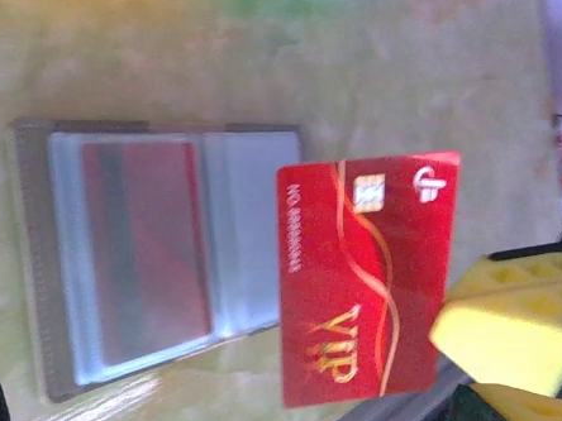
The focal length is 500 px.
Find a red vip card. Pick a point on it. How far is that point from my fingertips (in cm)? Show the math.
Where the fingertips would meet: at (228, 376), depth ≈ 9.5 cm
Red vip card: at (365, 224), depth ≈ 14.7 cm
Forward = object depth - fingertip depth = 14.7 - 9.5 = 5.2 cm
Right of the fingertips ≈ 4.1 cm
Down from the fingertips ≈ -2.9 cm
Total distance = sqrt(forward^2 + right^2 + down^2) = sqrt(5.2^2 + 4.1^2 + (-2.9)^2) = 7.2 cm
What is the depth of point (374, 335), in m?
0.161
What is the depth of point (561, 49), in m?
0.571
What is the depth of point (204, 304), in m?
0.221
